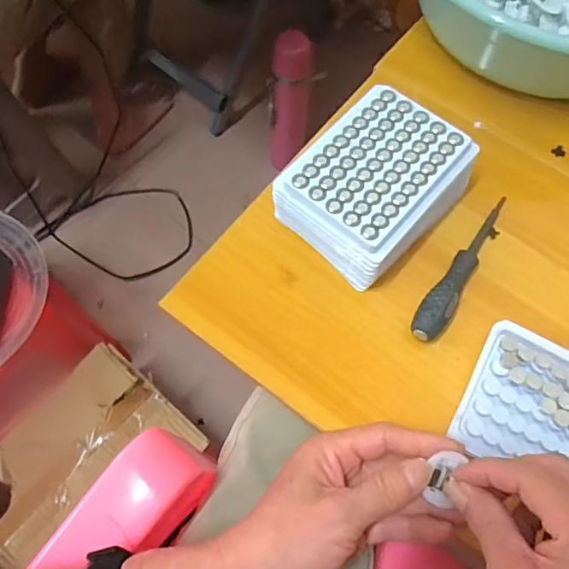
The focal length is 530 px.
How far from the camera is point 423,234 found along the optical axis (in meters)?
0.414

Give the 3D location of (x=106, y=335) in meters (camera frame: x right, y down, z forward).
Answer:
(-0.287, 0.082, 0.847)

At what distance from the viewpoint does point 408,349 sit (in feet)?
1.247

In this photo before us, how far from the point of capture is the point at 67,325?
0.819 metres

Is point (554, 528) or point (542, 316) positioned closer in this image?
point (554, 528)

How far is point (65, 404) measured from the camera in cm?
65.5

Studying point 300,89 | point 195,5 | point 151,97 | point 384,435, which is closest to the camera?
point 384,435

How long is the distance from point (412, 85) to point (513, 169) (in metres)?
0.116

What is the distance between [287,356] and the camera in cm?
37.7

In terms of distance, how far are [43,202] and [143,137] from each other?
0.226 meters

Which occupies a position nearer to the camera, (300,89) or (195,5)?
(300,89)

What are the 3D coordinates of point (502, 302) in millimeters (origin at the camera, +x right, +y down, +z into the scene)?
(165, 13, 397)

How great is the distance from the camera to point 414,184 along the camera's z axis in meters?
0.367

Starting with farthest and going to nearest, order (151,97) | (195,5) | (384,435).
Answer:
(195,5) > (151,97) > (384,435)

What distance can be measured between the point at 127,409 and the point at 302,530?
43.7 cm

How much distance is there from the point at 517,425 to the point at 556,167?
0.220m

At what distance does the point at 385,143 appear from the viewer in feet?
1.247

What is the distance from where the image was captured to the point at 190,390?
812 millimetres

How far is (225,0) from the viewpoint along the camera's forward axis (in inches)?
44.19

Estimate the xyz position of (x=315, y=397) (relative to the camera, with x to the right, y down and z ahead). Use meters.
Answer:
(0.022, 0.078, 0.364)

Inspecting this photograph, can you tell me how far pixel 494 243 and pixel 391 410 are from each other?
0.156 m

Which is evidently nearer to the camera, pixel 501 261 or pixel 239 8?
pixel 501 261

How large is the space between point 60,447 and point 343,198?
48.5 cm
